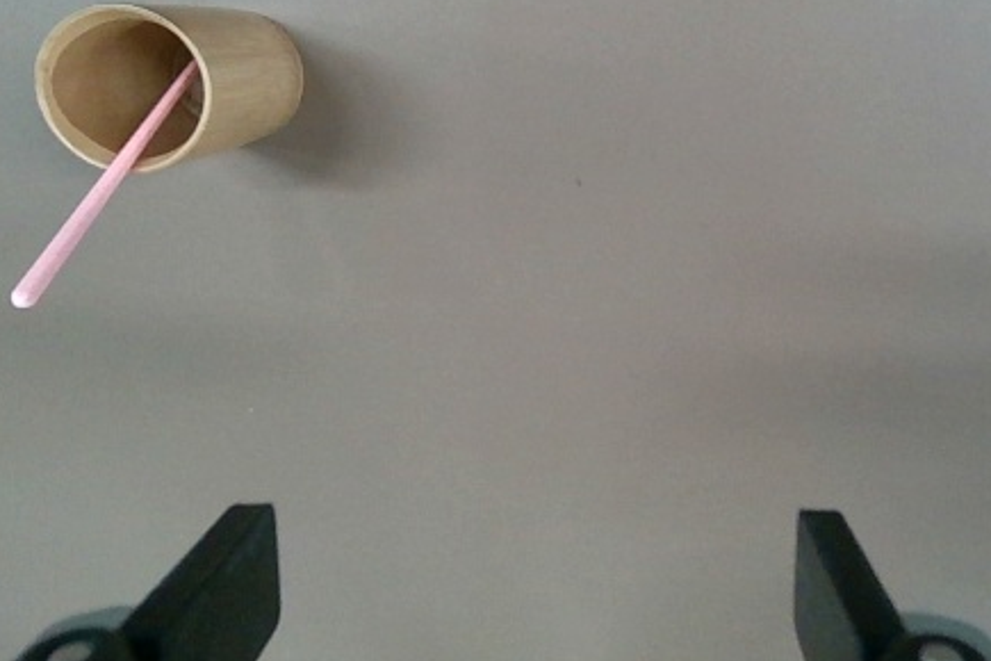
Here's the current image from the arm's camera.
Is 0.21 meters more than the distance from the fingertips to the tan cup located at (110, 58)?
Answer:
no
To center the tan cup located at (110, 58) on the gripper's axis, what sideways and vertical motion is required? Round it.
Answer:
0.24 meters left, 0.10 meters up
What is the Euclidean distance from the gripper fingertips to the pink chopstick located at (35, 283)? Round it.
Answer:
0.29 meters
